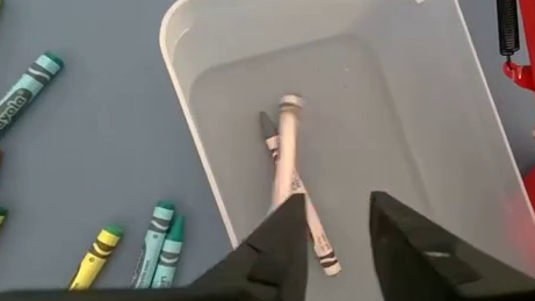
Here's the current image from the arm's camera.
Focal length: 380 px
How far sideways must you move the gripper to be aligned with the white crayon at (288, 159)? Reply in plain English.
I need to move sideways to line up with the white crayon at (288, 159), and the move is 1.8 cm to the left.

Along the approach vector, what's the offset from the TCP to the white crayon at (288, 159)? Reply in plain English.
The along-axis distance from the fingertips to the white crayon at (288, 159) works out to 8.7 cm.

